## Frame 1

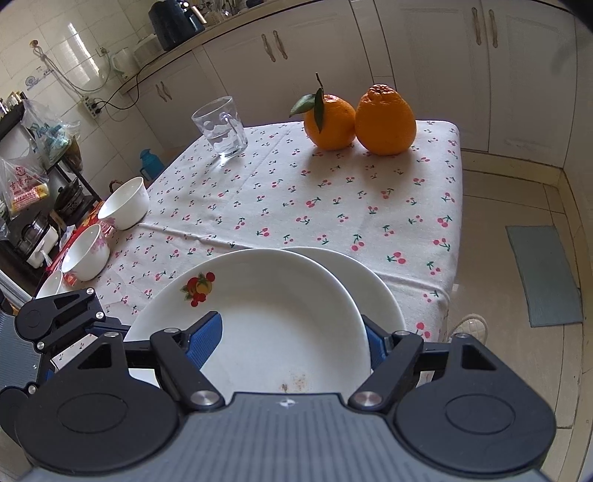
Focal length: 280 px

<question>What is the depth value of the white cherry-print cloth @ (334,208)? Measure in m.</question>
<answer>0.299</answer>
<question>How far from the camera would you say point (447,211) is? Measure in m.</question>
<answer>0.243</answer>
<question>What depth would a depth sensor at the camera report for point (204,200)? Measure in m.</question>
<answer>0.404</answer>
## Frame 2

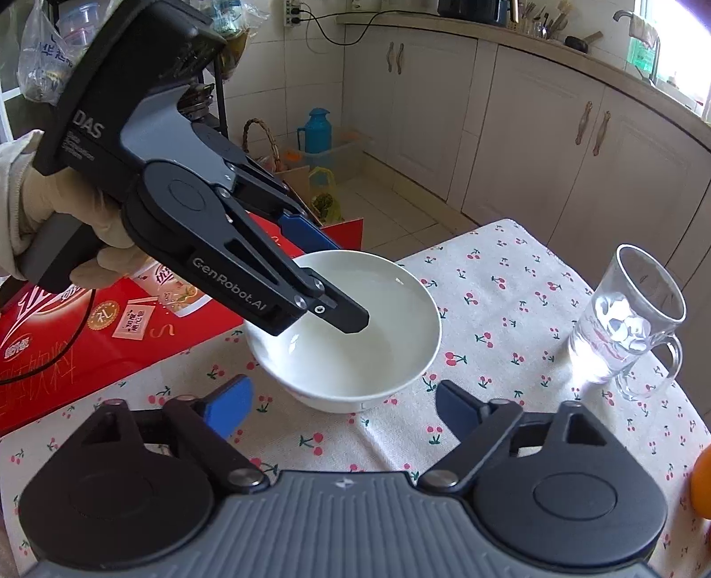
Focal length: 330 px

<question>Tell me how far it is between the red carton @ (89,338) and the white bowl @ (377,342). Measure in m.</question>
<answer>0.274</answer>
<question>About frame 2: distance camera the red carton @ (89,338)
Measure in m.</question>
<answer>0.252</answer>
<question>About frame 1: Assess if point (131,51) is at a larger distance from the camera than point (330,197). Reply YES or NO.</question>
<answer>YES</answer>
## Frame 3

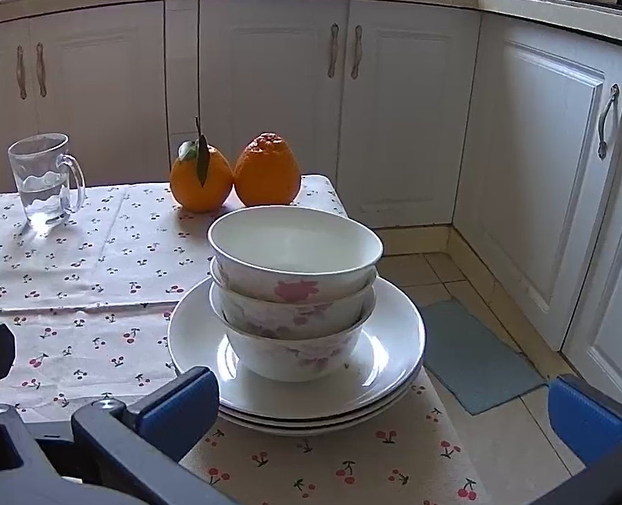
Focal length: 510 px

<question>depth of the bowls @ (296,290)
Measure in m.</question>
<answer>0.284</answer>
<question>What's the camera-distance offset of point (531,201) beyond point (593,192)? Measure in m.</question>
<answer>0.230</answer>
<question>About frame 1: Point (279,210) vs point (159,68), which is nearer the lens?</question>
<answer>point (279,210)</answer>
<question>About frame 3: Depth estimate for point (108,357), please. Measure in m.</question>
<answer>0.388</answer>
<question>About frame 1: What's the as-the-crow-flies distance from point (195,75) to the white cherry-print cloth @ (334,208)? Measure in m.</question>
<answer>1.367</answer>
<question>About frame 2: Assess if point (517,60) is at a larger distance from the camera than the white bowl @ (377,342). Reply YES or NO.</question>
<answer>YES</answer>
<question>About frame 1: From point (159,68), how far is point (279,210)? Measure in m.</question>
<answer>1.501</answer>
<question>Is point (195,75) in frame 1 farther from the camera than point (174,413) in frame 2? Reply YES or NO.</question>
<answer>YES</answer>
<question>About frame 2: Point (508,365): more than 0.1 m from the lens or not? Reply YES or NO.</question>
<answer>YES</answer>
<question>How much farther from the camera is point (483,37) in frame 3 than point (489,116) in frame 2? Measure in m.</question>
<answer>0.353</answer>
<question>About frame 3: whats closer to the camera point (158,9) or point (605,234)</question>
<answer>point (605,234)</answer>
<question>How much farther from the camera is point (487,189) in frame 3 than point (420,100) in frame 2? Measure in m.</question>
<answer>0.232</answer>
